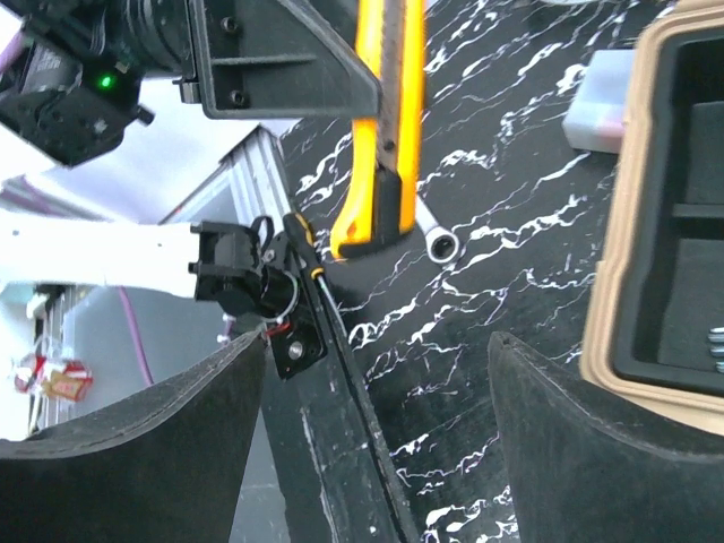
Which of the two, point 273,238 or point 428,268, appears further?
point 273,238

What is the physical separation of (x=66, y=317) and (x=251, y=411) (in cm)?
98.0

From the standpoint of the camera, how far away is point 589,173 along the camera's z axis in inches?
18.05

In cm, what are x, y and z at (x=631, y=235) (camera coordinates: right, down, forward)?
(14.2, -1.9, 25.1)

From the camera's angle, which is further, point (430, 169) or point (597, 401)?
point (430, 169)

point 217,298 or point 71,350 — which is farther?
point 71,350

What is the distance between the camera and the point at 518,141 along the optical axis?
51.5 centimetres

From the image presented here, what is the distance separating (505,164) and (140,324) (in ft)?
2.010

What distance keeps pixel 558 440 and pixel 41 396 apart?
0.899 m

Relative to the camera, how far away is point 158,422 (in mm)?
80

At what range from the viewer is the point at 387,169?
0.199 meters

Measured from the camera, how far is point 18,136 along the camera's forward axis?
1.016 ft

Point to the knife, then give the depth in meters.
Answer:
(389, 126), 0.198 meters

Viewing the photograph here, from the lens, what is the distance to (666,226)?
25.7cm

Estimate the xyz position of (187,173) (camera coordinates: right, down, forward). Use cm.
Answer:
(-28.9, -16.2, 82.4)

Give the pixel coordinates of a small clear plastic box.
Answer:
[601, 103]

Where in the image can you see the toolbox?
[627,227]

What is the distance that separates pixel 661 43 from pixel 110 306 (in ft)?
2.878

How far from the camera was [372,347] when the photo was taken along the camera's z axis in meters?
0.529

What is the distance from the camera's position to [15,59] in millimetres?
293
